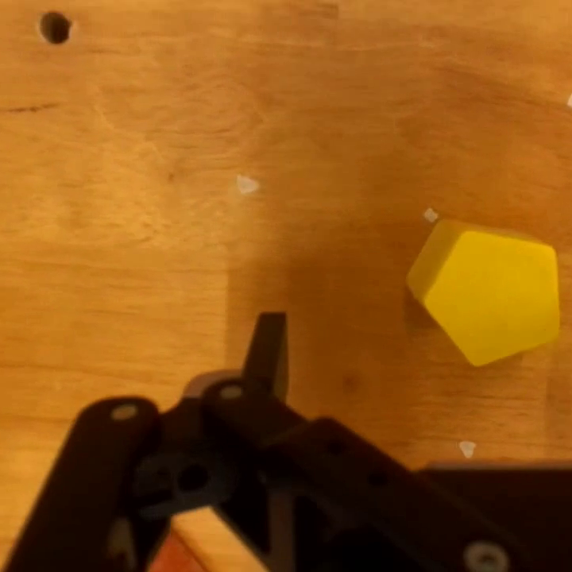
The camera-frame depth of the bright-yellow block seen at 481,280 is 15.7cm.
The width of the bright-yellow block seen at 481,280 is 4.3cm.
